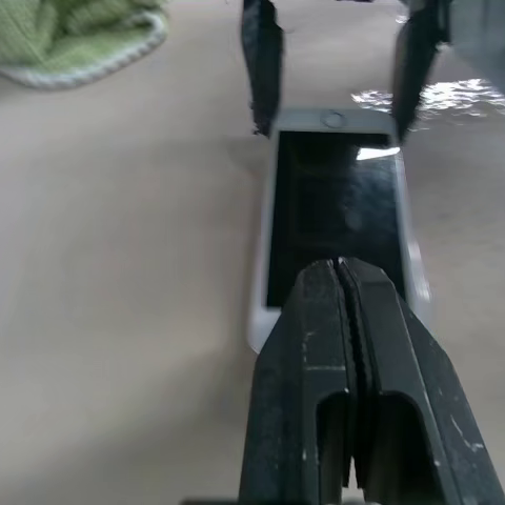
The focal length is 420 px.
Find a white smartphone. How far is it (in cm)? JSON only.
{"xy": [335, 202], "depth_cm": 15.4}
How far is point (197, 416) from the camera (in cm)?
12.8
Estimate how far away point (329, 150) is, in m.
0.170
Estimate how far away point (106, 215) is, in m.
0.182
